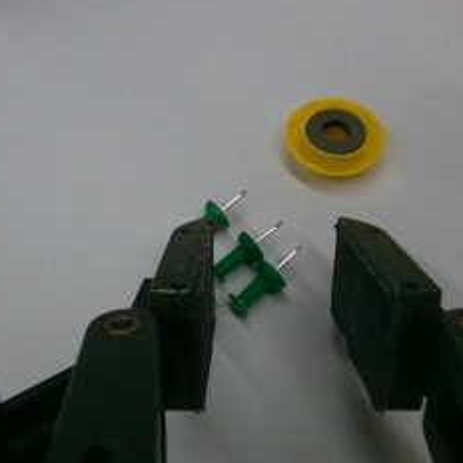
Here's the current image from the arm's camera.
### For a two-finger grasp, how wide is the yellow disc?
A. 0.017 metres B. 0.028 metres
B. 0.028 metres

